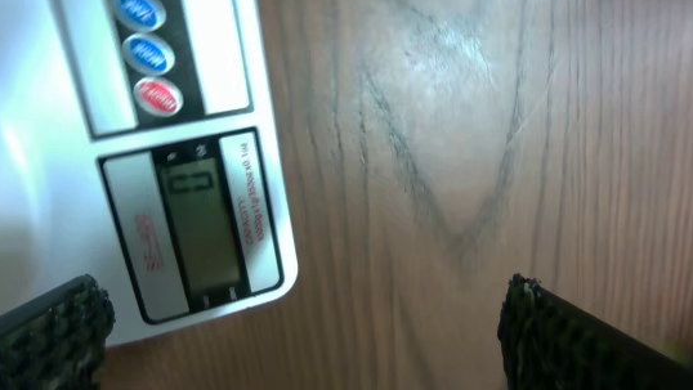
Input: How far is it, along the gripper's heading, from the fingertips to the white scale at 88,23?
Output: 6.7 cm.
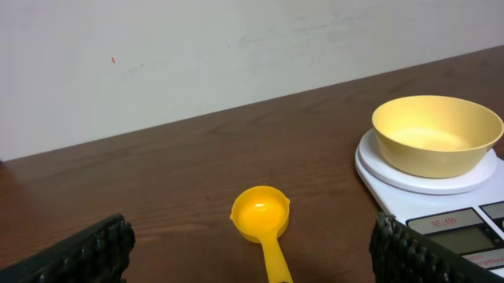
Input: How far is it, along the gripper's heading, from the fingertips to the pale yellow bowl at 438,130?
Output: 21.7 cm.
